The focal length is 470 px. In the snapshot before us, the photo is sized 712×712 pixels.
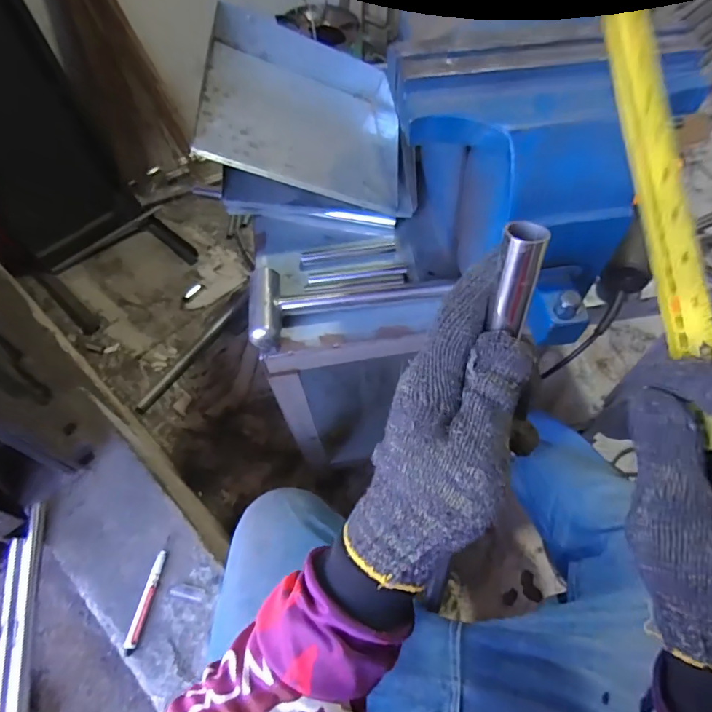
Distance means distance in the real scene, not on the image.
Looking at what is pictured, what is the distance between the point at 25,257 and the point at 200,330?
502mm

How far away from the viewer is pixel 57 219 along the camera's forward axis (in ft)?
4.186

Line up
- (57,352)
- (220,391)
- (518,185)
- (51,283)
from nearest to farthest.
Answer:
(518,185) → (57,352) → (220,391) → (51,283)

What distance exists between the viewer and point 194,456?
1061mm

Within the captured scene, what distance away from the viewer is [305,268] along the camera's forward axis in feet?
2.021

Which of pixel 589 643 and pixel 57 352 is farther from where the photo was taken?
pixel 57 352

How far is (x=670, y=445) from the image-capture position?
0.700 ft

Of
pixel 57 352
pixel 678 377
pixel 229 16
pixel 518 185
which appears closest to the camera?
pixel 678 377

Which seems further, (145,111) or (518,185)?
(145,111)

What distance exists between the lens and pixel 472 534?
222 millimetres

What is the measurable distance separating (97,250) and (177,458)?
2.213ft

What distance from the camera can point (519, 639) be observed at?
1.355 ft

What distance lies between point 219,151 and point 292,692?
52.6 centimetres

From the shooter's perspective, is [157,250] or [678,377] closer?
[678,377]

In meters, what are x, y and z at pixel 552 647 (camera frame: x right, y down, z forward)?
(0.175, 0.260, 0.408)

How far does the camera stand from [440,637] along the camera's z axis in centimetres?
43.1

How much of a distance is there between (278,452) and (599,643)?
0.720 m

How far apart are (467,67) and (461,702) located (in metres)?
0.530

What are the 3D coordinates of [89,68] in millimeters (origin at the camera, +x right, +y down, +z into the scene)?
(-632, -686, 1155)

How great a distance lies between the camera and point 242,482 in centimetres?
100.3

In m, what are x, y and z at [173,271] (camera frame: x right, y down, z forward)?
(-0.496, -0.231, 1.307)

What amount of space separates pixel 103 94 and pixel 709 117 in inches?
74.63

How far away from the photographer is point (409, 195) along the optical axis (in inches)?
25.38
